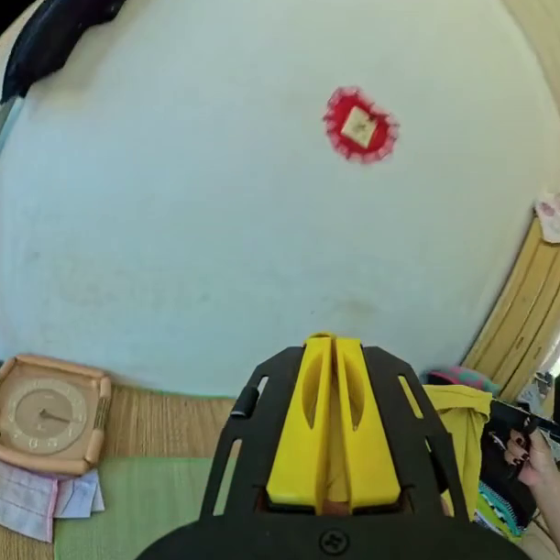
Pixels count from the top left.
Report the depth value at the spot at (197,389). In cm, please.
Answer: The camera is separated from the spot at (197,389) by 109.4 centimetres.
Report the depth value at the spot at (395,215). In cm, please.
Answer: The camera is separated from the spot at (395,215) by 113.7 centimetres.
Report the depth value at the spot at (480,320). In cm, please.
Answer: The camera is separated from the spot at (480,320) by 186.5 centimetres.
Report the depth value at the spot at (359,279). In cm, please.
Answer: The camera is separated from the spot at (359,279) by 118.6 centimetres.
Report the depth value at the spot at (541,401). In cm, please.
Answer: The camera is separated from the spot at (541,401) by 97.7 centimetres.
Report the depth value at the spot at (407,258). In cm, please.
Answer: The camera is separated from the spot at (407,258) by 125.5 centimetres.
